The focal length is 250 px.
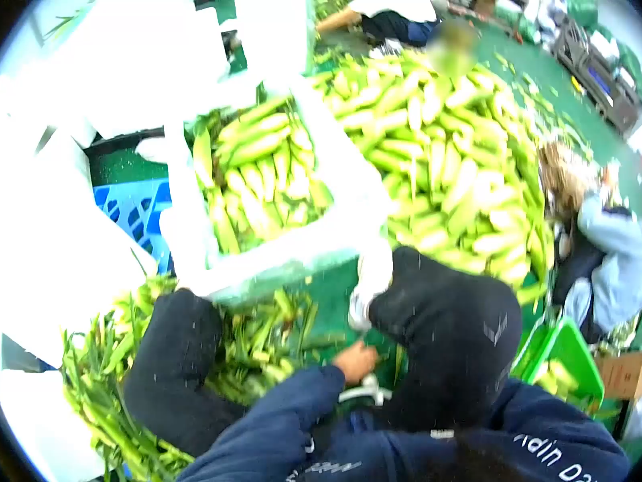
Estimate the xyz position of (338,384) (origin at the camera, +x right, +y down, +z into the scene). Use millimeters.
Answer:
(33, 291, 437)

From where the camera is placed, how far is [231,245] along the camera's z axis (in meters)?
0.654

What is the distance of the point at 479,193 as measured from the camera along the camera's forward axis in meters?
0.622

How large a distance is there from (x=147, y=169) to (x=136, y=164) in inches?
4.26

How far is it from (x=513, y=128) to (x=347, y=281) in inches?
34.41

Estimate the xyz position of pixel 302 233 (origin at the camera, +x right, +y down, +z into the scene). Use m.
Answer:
(-0.054, -0.022, 0.719)

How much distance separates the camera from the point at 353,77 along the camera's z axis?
1.015 meters

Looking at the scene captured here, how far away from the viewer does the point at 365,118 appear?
800 millimetres

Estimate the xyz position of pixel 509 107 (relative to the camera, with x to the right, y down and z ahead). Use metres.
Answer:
(0.729, -0.524, 0.641)

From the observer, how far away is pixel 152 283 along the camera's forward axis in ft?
1.880

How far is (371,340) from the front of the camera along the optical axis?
2.305ft

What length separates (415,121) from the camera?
2.332 feet

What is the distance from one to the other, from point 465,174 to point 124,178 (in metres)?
1.442

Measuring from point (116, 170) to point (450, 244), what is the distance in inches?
60.11

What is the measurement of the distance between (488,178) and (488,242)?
0.681ft

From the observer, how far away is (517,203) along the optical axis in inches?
26.62

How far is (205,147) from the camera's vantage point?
65.2 cm

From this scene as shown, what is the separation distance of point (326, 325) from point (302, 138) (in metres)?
0.573
